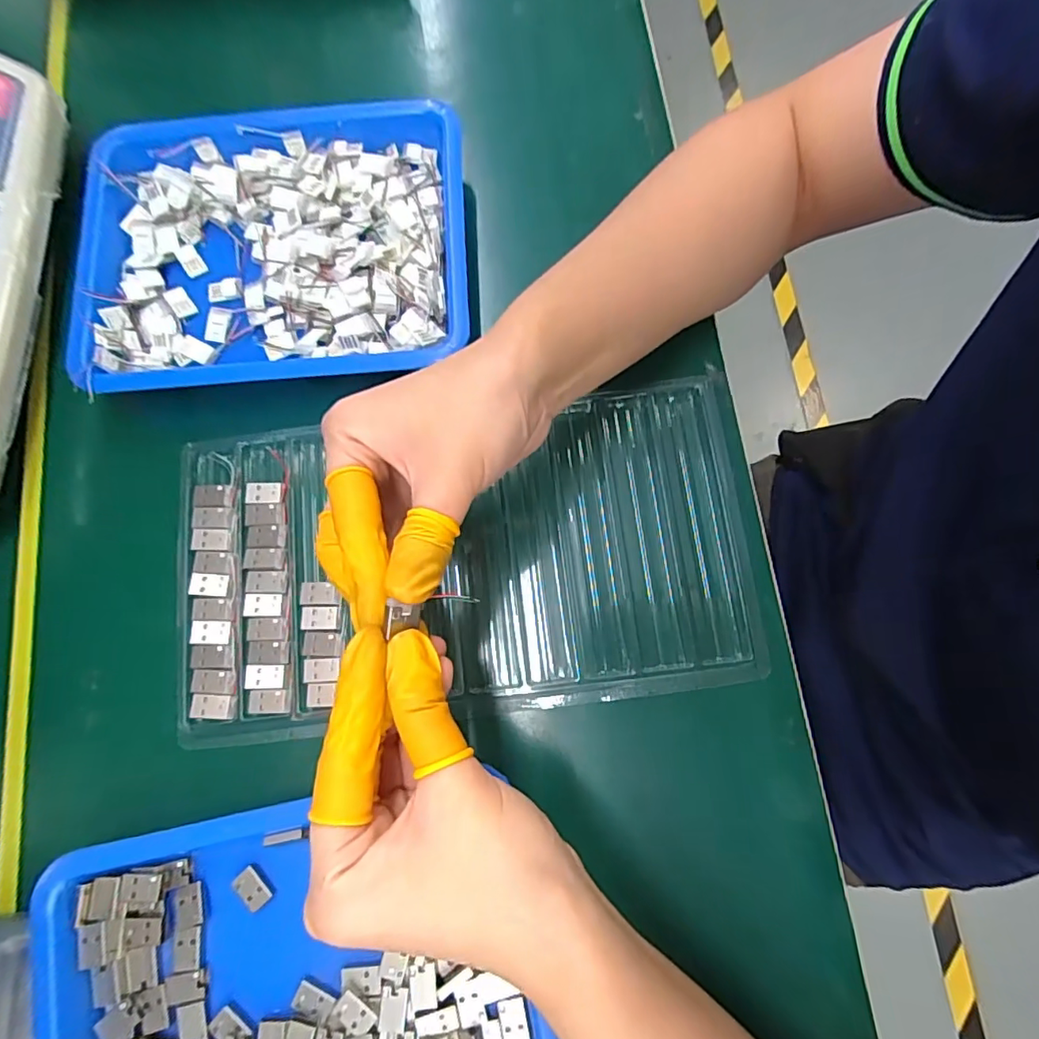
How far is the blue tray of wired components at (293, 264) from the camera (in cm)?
30.5
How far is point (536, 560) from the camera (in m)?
0.277
